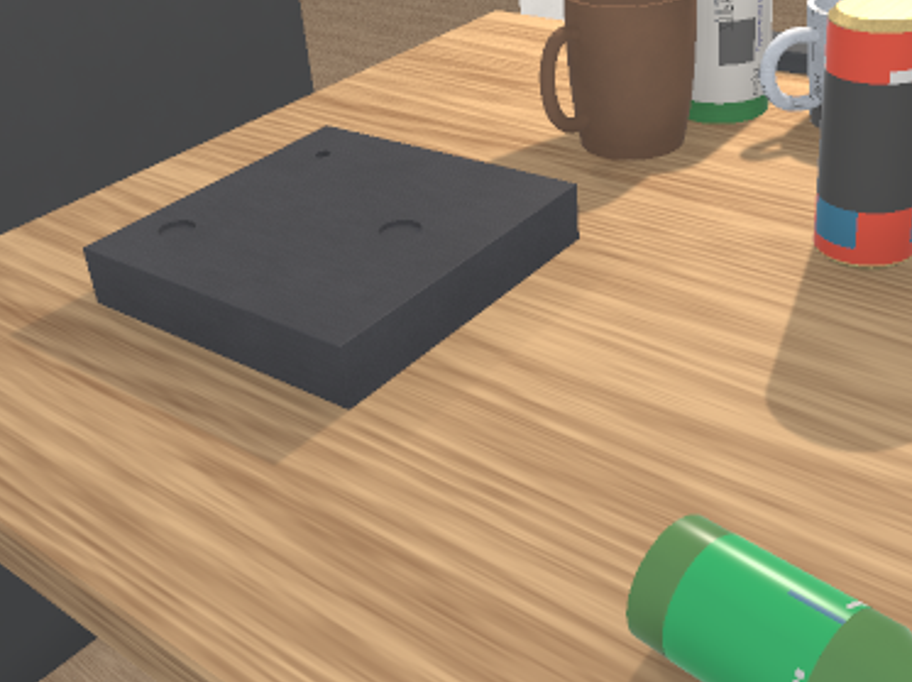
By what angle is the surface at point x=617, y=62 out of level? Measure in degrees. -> 88
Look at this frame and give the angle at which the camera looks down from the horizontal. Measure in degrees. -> 32
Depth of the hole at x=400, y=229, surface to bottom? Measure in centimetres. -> 0.3
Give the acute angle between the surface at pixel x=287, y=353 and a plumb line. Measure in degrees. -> 0
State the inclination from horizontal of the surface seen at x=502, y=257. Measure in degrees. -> 90
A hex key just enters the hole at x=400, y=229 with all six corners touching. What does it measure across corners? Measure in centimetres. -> 2.4
